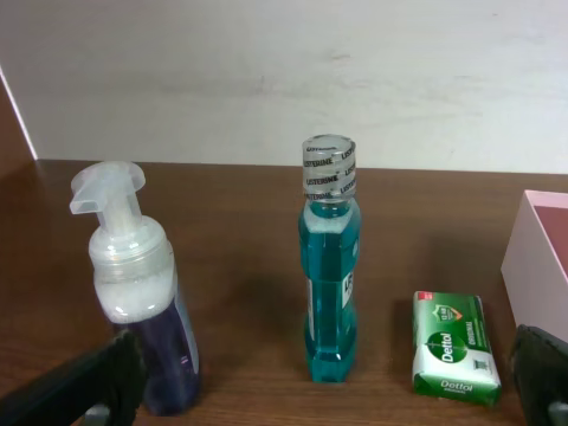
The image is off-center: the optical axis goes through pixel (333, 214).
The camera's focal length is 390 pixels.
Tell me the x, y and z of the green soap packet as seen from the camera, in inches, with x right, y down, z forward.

(3.5, 3.8, 11.0)

